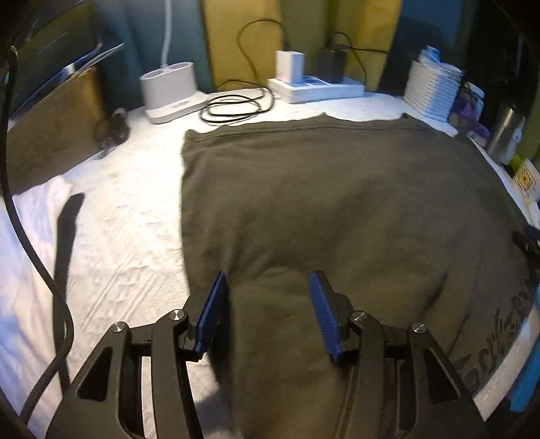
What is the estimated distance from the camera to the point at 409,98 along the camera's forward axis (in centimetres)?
33.5

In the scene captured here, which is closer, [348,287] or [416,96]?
[348,287]

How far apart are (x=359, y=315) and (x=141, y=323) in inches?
5.18

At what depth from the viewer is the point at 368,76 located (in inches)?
12.78

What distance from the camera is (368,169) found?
174 millimetres

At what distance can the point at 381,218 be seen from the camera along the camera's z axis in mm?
142

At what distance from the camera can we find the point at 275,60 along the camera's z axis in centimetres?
28.0

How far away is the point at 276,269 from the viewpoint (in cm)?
12.0

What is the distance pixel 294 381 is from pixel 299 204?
11.4cm

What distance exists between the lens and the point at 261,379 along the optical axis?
0.274ft

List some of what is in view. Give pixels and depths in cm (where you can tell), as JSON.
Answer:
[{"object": "dark olive-brown garment", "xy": [337, 203], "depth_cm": 15.1}, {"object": "coiled black cable", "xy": [236, 108]}, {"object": "white power strip", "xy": [317, 89], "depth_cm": 28.7}, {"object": "white textured table cover", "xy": [128, 209], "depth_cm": 16.2}]

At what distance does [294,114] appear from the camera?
0.264 metres

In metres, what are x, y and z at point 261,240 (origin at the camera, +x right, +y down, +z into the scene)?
(-0.005, 0.011, 0.128)

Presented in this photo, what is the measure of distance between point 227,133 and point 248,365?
0.207 meters

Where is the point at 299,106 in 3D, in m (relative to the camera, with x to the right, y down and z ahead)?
(0.048, -0.180, 0.282)

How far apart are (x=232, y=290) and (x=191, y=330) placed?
0.158 feet

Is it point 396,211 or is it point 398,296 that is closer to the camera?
point 398,296
